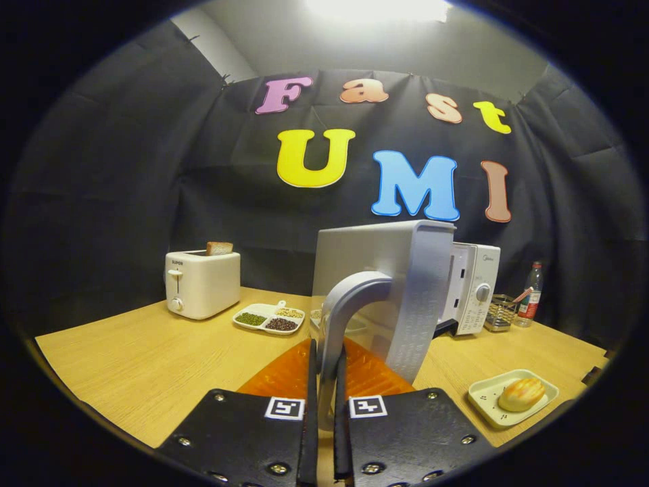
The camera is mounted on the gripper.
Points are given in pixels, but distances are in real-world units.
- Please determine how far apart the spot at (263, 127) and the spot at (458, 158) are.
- ~83.3cm
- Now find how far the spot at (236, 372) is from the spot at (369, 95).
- 120.0cm
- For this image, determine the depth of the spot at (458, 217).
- Maybe 71.0cm.
